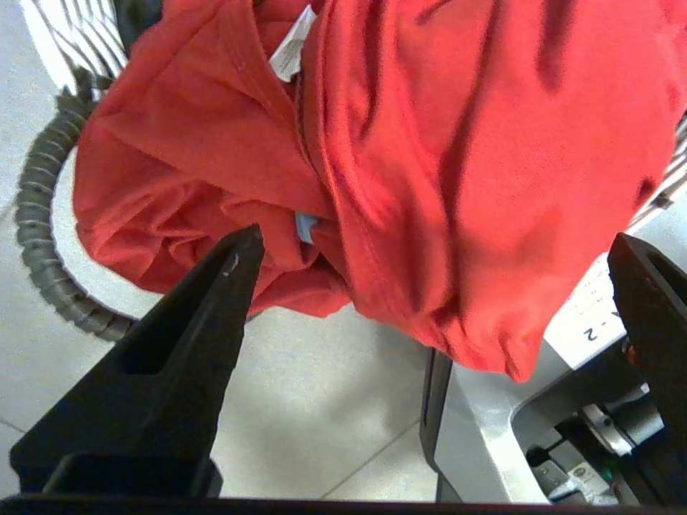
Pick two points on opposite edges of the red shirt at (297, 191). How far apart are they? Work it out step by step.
True size ≈ 24.5 cm
Edges: (74, 191), (655, 191)
Size in pixels = 655 - 74 = 581 px
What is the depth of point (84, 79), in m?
0.207
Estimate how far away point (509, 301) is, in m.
0.192
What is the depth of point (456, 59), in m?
0.149
